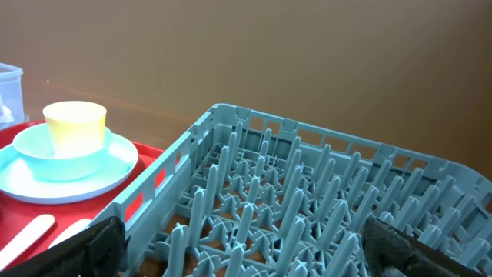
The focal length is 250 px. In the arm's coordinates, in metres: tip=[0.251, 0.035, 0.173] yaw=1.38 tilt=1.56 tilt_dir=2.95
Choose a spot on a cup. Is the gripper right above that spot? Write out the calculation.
Cup: at (74, 127)
Spot straight below the gripper: below the picture
Gap right in the picture ≈ -0.211 m
Gap up in the picture ≈ 0.229 m
Picture right, in the arm's axes = (cos(yaw), sin(yaw)) = (cos(1.38), sin(1.38)) = (0.190, 0.982)
Picture up, in the arm's axes = (-sin(yaw), cos(yaw)) = (-0.982, 0.190)
Move = gap right × picture right + gap up × picture up = -0.211 × (0.190, 0.982) + 0.229 × (-0.982, 0.190) = (-0.265, -0.164) m
Goal = tip + move = (0.251, 0.035) + (-0.265, -0.164) = (-0.014, -0.129) m
Distance to move = √((-0.265)² + (-0.164)²) = 0.312 m
Lined up (within 0.02 m)? 0.312 ≥ 0.02, so no
